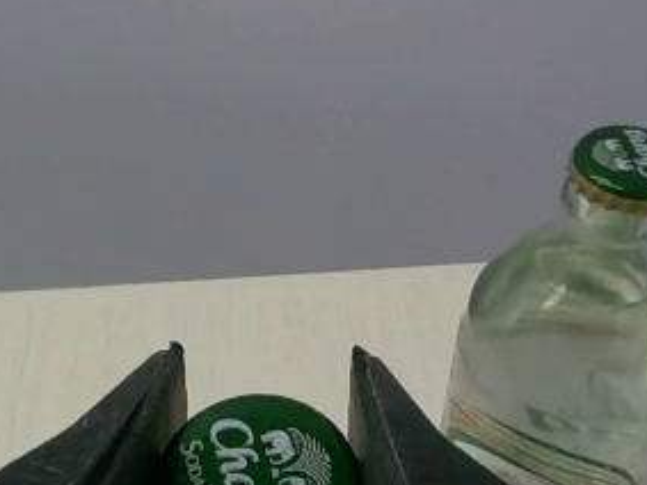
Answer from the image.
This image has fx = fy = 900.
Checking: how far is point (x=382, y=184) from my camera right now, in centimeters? 50.7 cm
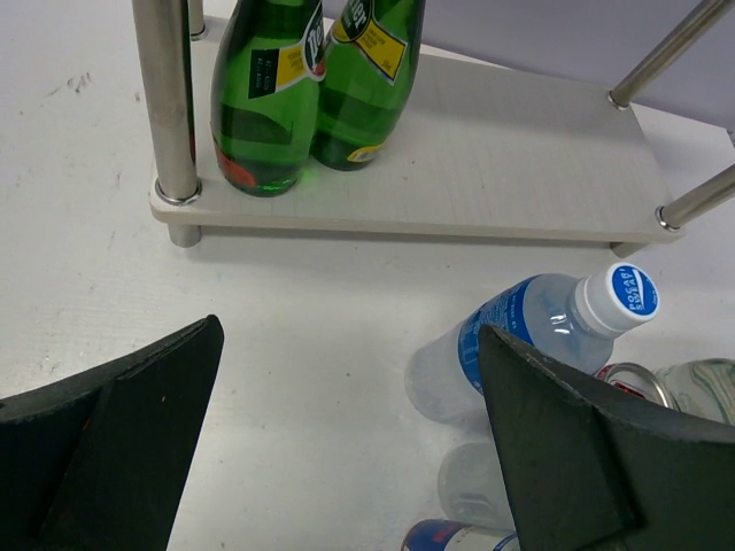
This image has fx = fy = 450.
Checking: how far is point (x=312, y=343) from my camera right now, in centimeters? 36.2 cm
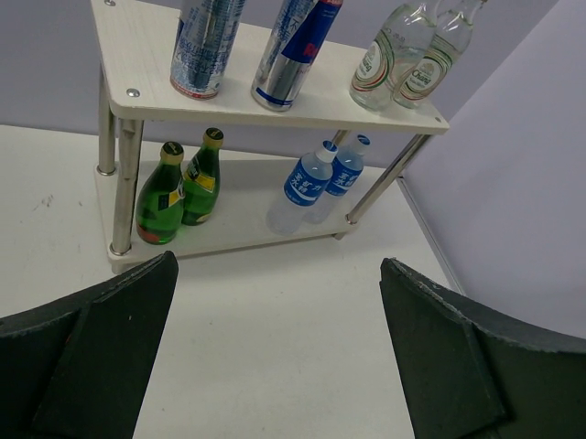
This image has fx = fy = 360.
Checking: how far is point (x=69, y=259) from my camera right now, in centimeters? 56.5 cm
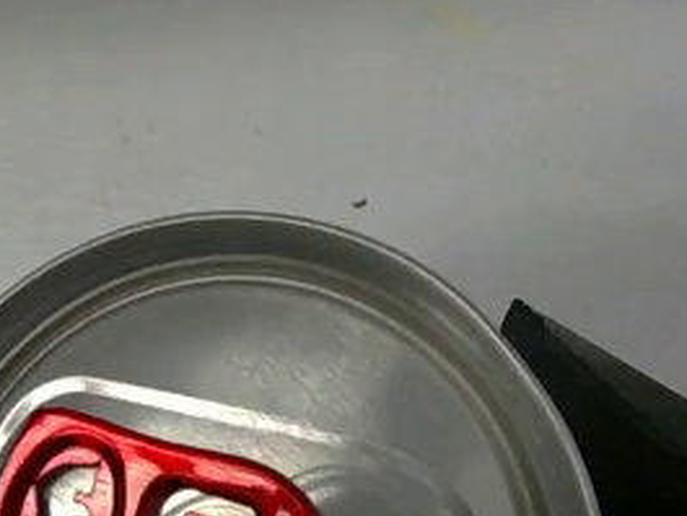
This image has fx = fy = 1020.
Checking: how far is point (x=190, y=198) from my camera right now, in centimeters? 21.8 cm
